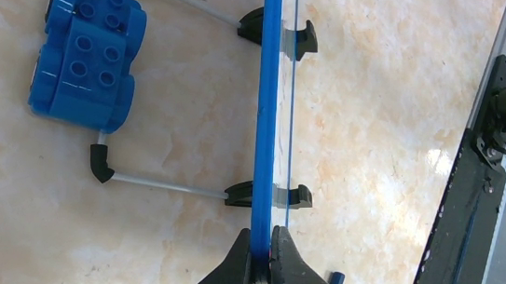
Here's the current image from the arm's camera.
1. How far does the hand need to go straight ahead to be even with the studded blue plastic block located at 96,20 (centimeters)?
16.7 cm in the pointing direction.
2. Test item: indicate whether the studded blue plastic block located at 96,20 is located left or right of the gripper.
Pretty sure it's left.
